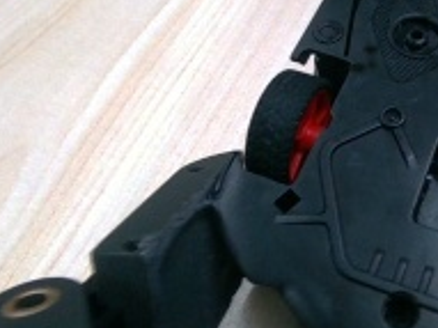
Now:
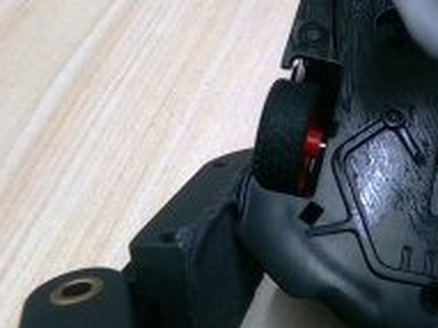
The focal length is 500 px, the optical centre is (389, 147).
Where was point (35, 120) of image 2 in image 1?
[95, 102]
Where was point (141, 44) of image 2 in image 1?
[206, 33]
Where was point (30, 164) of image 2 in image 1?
[89, 146]
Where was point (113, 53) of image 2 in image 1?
[177, 40]
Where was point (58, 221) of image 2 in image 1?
[115, 208]
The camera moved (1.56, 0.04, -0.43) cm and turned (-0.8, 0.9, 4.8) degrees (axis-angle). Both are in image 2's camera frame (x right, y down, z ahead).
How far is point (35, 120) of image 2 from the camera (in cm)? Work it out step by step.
In image 1: (95, 102)
Lens distortion: too large to triangulate
Depth by eye ≈ 13.6 cm
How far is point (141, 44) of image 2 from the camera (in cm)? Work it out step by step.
In image 1: (206, 33)
Lens distortion: small
With the camera's turn undone = (206, 33) rotated by (0.8, -0.9, -4.8) degrees = (187, 41)
Disparity in x = 187 − 141 = 46 px
Pixels from centre = 187 − 389 = -202 px
Depth = (focal length × move right − pixels from centre × move ahead) / disparity = (500 × 1.56 − (-202) × (-0.43)) / 46 = (780 − 86.86) / 46 = 693.14 / 46 = 15.1 cm
